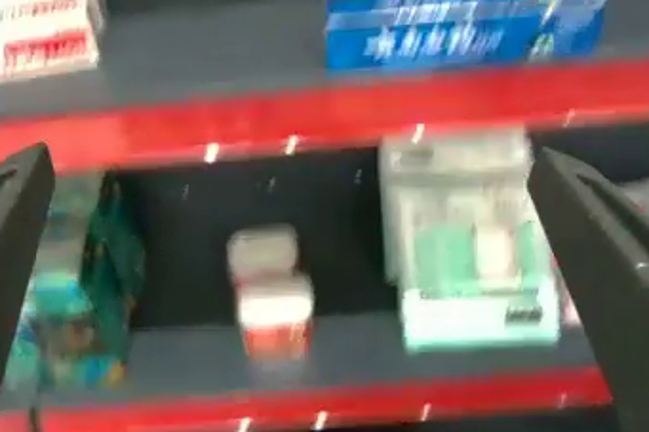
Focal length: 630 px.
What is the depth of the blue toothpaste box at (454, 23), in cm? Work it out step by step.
True span ~ 17.7 cm
Endpoints: (326, 32), (601, 14)
Span in pixels = sqrt((601 - 326)**2 + (32 - 14)**2) = 276 px
Distance from the camera = focal length * true span / span in pixels = 630 * 17.7 / 276 = 40.4 cm
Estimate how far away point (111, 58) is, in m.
0.485
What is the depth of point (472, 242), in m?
0.727
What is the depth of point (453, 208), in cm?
73.5
